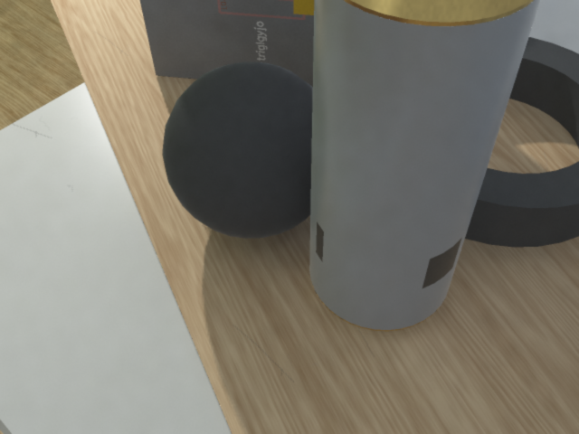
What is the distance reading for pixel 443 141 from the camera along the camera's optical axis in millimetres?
159

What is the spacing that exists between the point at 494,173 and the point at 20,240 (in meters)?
0.19

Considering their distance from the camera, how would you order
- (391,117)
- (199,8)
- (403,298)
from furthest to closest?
(199,8), (403,298), (391,117)

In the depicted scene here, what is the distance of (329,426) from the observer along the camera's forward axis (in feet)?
0.69

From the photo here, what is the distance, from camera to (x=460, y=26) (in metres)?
0.13

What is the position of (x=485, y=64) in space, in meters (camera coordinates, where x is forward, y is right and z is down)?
(0.143, 0.043, -0.034)

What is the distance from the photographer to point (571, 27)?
354 millimetres

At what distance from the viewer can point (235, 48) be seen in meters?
0.31

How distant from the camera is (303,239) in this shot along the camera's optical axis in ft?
0.86

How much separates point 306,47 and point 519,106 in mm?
107

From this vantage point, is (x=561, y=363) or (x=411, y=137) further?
(x=561, y=363)

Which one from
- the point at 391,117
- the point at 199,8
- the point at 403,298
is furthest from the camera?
the point at 199,8

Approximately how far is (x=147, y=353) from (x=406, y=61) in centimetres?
14.4

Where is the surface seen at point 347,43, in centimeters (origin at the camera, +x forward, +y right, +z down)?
(14.6, 1.3, -3.9)

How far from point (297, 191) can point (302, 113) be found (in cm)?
2.7

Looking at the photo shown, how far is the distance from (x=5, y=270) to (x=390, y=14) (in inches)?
7.49

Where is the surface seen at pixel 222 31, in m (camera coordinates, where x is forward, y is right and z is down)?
(0.302, -0.032, -0.087)

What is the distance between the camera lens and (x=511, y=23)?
5.43 inches

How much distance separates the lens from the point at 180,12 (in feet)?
0.98

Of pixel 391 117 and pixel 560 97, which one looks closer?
pixel 391 117

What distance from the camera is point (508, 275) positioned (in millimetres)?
249

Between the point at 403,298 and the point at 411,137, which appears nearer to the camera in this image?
the point at 411,137

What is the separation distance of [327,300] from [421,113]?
98 mm
